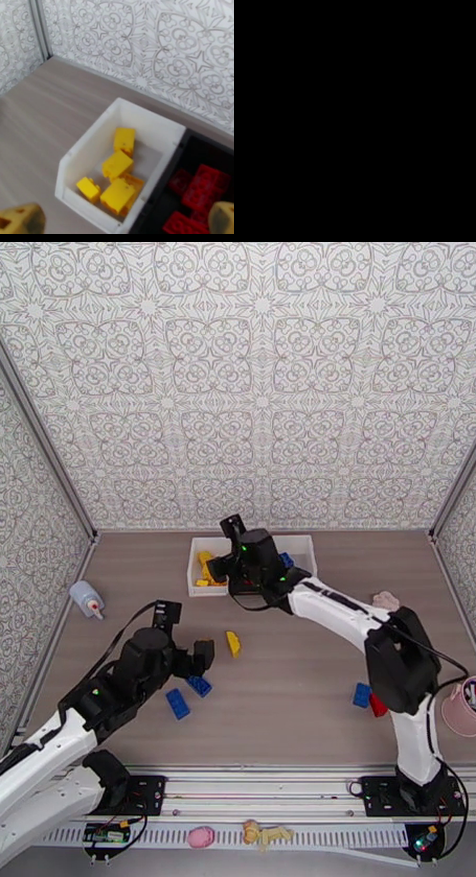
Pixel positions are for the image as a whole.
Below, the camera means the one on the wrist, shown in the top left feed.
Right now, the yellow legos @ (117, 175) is 19.5 centimetres from the gripper tips.
